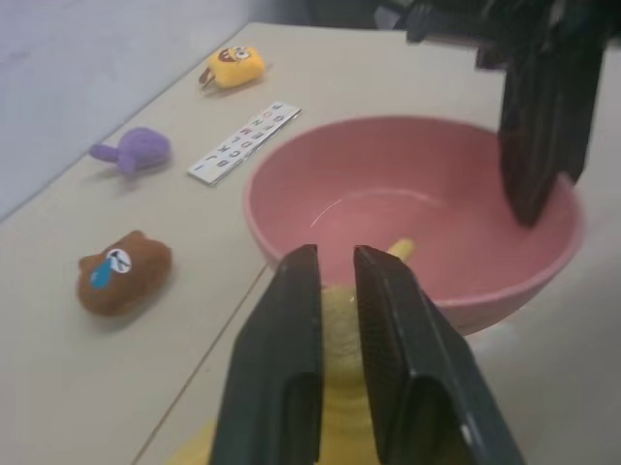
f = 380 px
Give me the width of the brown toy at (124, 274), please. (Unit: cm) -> About 6.6 centimetres, judging by the image.
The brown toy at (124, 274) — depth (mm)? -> 369 millimetres from the camera.
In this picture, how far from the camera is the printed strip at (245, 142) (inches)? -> About 21.4 inches from the camera.
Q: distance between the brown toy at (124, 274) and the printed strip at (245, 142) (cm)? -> Around 25.8 centimetres, point to point.
